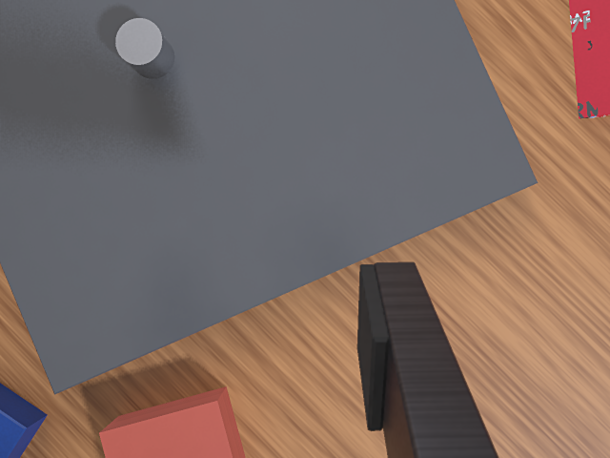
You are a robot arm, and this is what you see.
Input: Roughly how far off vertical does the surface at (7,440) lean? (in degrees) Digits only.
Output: 90
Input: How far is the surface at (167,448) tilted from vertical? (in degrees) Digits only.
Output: 90
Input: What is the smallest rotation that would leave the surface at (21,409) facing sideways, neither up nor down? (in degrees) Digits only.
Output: 0
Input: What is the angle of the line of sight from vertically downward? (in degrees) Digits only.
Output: 2
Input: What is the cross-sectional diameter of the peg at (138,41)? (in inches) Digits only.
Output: 0.5
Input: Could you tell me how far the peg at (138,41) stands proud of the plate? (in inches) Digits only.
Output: 0.5
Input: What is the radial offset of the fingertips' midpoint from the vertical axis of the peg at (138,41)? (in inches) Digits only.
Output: 2.9
